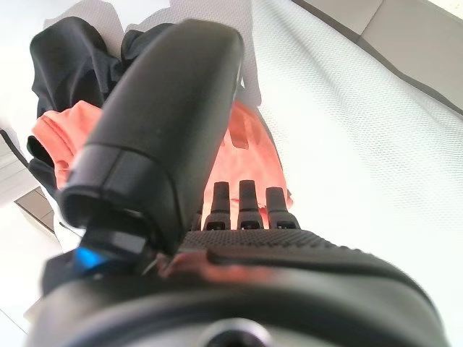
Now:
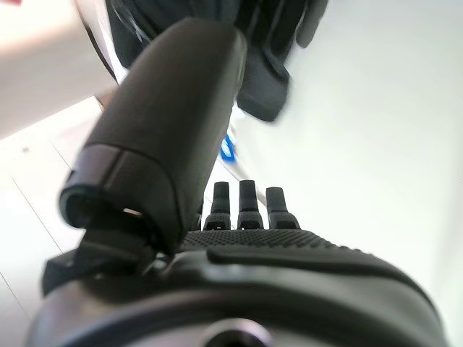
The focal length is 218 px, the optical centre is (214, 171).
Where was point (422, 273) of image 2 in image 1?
out of view
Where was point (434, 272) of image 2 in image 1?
out of view
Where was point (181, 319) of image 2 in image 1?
on the gripper
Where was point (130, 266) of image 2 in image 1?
on the gripper
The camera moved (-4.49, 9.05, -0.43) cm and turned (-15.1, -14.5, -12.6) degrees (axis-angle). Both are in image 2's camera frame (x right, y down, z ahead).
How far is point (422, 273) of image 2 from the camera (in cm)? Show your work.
Same point in image 1: out of view, so can't triangulate
Estimated depth: about 30.1 cm
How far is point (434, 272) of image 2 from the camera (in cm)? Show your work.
Same point in image 1: out of view, so can't triangulate
Estimated depth: about 28.6 cm
